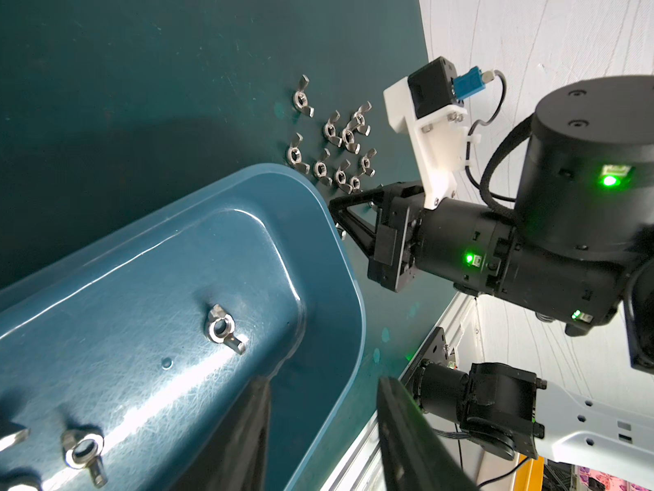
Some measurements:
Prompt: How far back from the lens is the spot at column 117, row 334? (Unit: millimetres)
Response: 157 mm

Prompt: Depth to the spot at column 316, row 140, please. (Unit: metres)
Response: 0.277 m

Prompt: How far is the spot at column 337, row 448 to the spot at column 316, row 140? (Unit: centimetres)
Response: 29.7 cm

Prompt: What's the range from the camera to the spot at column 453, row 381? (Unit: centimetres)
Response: 38.2 cm

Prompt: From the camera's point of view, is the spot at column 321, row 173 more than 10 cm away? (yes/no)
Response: yes

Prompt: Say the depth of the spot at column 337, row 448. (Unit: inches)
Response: 11.3 in

